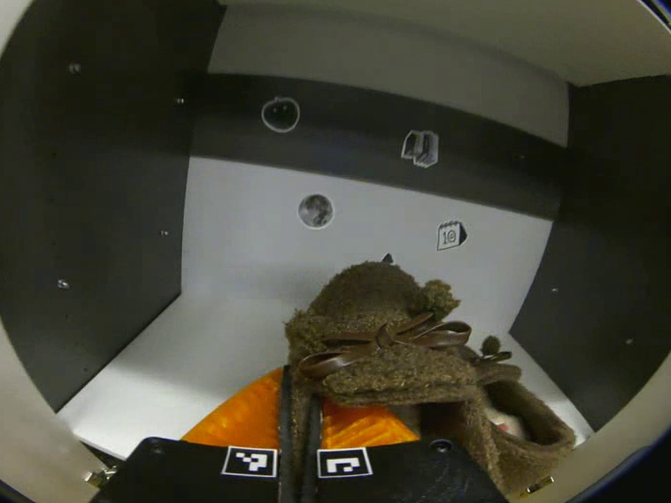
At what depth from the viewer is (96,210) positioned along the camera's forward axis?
16.5cm

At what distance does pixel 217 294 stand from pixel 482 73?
0.45 metres

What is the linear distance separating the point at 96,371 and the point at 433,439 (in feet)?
0.85

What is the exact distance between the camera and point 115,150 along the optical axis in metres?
0.17

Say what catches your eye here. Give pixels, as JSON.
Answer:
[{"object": "brown shoe", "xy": [384, 336]}]

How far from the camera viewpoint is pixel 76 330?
0.508 ft

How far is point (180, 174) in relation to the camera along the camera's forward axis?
29.7 cm

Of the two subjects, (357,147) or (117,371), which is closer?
(117,371)

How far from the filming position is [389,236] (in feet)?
1.14

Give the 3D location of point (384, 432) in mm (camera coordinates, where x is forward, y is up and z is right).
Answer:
(88, -71, 18)

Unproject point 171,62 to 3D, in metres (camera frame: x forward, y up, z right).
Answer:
(0.197, 0.191, -0.144)

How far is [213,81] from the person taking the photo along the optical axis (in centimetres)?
27.6

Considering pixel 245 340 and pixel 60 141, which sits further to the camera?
pixel 245 340

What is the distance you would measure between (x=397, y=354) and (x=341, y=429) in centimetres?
4.1

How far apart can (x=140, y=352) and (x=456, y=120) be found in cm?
42.9

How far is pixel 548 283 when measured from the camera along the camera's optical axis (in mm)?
332

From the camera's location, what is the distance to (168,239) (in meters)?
0.31

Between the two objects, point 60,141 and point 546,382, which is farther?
point 546,382
